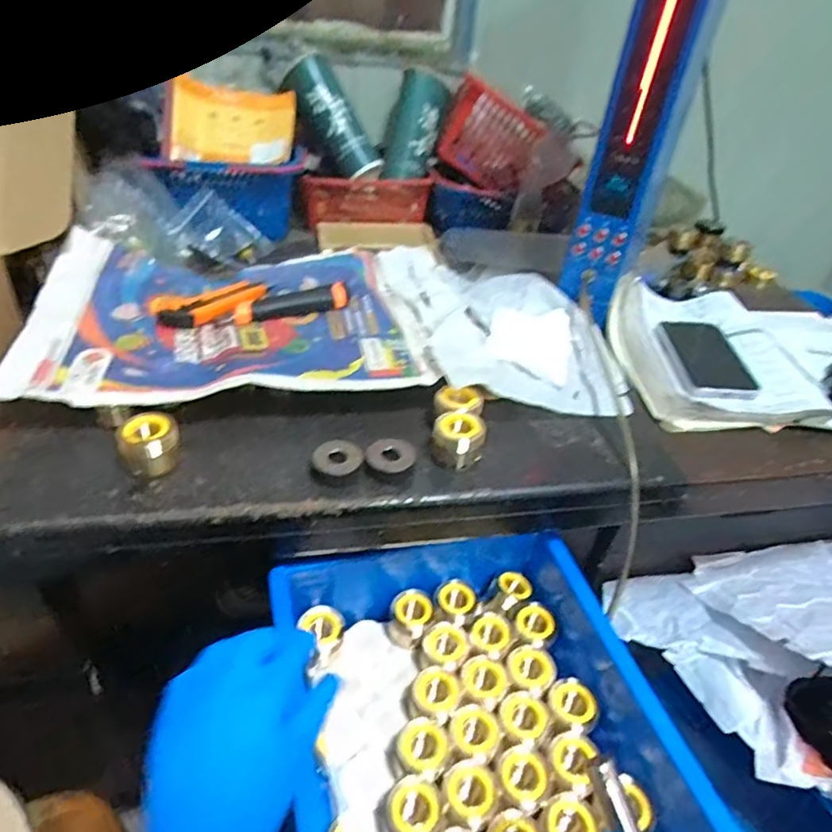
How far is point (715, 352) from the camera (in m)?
0.642
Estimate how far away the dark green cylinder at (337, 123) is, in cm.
82.2
